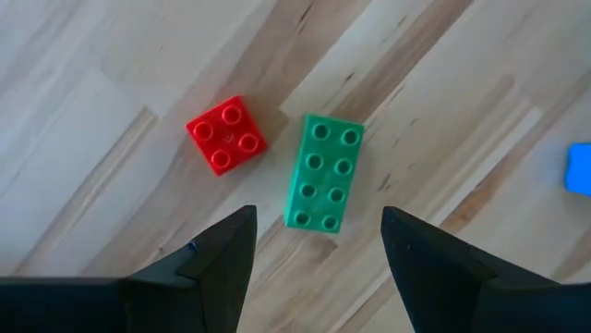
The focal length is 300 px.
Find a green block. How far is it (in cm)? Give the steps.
Position in the image: (322, 173)
Edge pixels: (311, 229), (335, 119)
Apparent size = √((335 − 311)² + (229 − 119)²) = 113 px
Actual size ≈ 6.1 cm
Distance from the camera = focal length × actual size ÷ apparent size = 300 × 6.1 ÷ 113 = 16.2 cm
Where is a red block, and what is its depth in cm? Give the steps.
Position in the image: (226, 136)
Edge pixels: (211, 109), (242, 163)
Apparent size = √((242 − 211)² + (163 − 109)²) = 62 px
Actual size ≈ 3.1 cm
Distance from the camera = focal length × actual size ÷ apparent size = 300 × 3.1 ÷ 62 = 15.0 cm
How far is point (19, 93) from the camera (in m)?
0.15
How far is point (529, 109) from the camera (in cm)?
19.1
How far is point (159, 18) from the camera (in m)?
0.15
